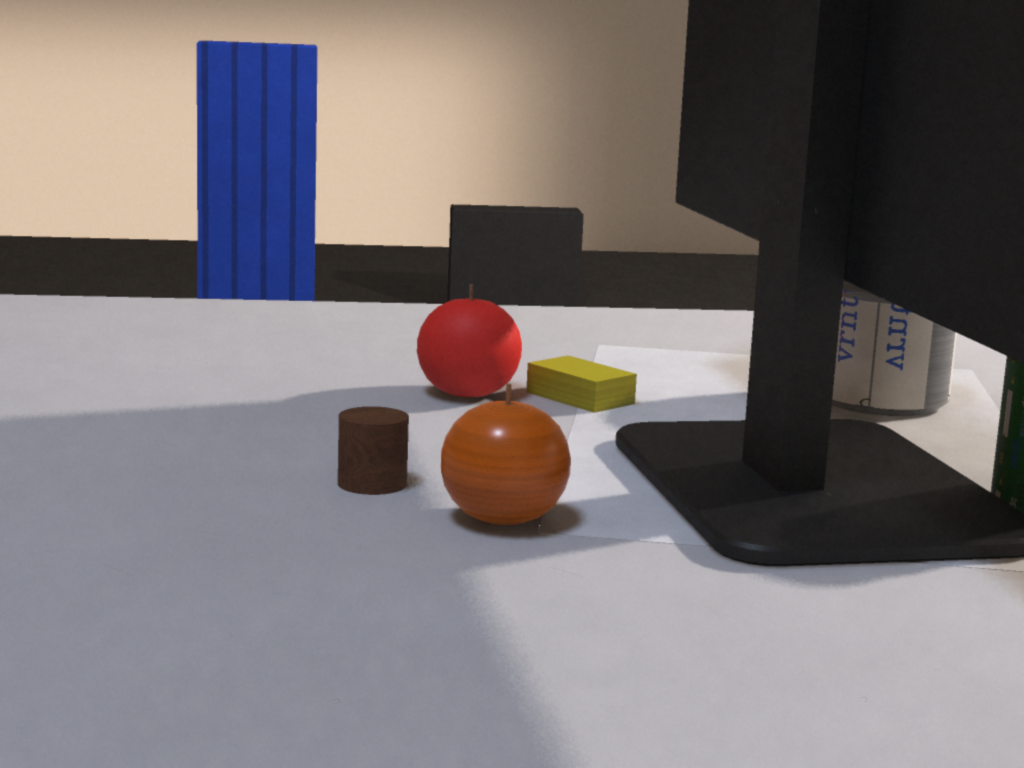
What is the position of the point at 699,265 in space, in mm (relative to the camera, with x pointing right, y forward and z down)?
(605, 5250, -382)

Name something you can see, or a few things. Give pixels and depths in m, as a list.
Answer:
- cylinder (373, 450): 0.829 m

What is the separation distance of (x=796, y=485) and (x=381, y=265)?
13.854 feet

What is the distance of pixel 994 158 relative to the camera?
66.9 centimetres

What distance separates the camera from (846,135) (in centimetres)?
79.6

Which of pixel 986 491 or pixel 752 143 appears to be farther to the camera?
pixel 752 143

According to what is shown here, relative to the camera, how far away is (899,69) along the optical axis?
754mm

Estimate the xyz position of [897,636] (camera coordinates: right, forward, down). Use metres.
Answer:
(0.161, 0.680, 0.106)

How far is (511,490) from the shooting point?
76.8cm

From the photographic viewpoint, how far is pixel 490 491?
769mm

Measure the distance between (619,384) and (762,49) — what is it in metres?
0.227

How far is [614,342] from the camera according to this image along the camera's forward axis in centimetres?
121.3

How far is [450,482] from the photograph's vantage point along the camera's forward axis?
0.782 metres

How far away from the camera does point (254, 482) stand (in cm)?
84.7

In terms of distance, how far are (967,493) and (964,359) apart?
382 mm

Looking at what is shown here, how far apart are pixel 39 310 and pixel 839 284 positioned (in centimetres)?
67.3

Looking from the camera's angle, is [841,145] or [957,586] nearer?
[957,586]
